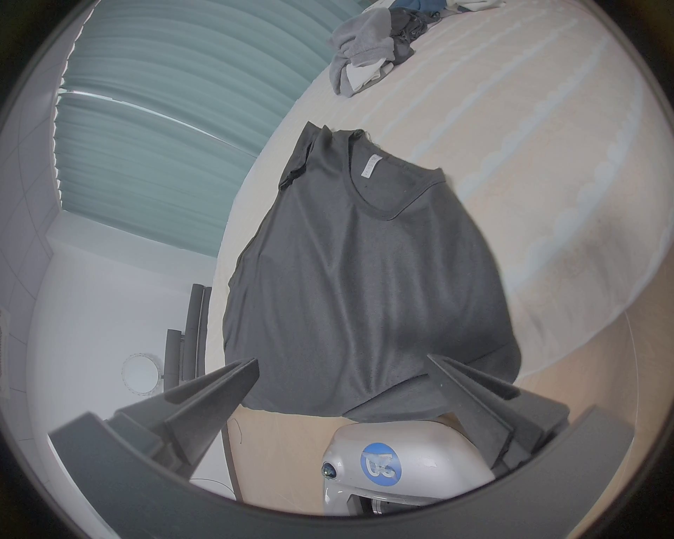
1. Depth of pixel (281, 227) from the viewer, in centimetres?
35.8 cm.
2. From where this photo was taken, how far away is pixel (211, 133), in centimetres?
113.0 cm.
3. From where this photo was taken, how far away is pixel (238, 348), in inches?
15.4 in.
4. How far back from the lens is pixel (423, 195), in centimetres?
14.5 cm.
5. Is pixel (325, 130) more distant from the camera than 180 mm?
Yes.
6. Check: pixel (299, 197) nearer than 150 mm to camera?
No.
